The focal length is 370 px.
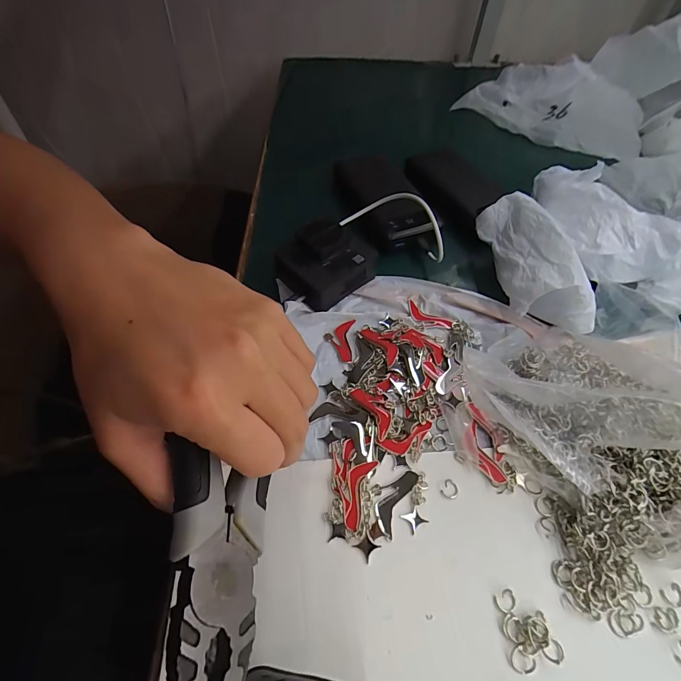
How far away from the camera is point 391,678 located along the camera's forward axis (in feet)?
0.657

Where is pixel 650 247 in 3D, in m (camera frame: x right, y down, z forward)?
(0.280, -0.084, 0.331)

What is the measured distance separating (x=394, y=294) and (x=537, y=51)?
70.0 cm

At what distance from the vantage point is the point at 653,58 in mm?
509

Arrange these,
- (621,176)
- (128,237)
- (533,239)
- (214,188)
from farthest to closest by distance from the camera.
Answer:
(214,188) > (621,176) > (533,239) > (128,237)

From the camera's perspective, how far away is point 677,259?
0.325 m

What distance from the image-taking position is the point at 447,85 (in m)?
0.713

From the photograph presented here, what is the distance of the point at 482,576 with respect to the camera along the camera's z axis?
229mm

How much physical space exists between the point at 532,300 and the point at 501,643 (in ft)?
0.765

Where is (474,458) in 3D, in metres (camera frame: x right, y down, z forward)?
(0.098, 0.086, 0.267)

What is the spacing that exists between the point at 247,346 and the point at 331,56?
82.8 centimetres

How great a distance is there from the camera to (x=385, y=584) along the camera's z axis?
0.226 metres

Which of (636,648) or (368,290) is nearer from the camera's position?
(636,648)

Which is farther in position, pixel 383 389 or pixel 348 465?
pixel 383 389

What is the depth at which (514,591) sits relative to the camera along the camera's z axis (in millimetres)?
224

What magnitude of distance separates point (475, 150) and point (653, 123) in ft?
0.802

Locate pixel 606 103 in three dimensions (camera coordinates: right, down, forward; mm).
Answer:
(346, -307, 475)

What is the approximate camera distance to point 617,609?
0.218 meters

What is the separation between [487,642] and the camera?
0.211 meters

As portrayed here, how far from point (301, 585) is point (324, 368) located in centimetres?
15.6

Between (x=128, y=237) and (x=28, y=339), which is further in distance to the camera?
(x=28, y=339)

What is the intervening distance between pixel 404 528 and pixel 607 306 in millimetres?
262

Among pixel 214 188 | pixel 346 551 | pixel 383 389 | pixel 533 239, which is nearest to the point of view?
pixel 346 551
